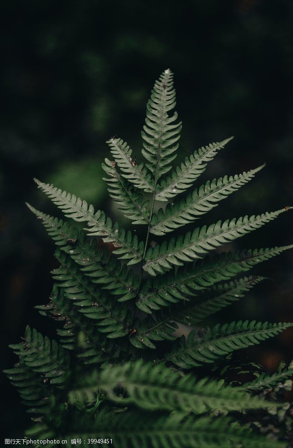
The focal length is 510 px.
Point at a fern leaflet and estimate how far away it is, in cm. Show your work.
Pixel: (163, 390)
Endpoints: (83, 381), (270, 404)
Apparent size = sqrt((270 - 83)**2 + (404 - 381)**2) = 188 px
Physical size ~ 13.0 cm
Distance = focal length * physical size / apparent size = 510 * 13.0 / 188 = 35.3 cm
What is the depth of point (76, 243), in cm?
45.6
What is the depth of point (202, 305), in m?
0.457
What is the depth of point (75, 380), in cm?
36.0
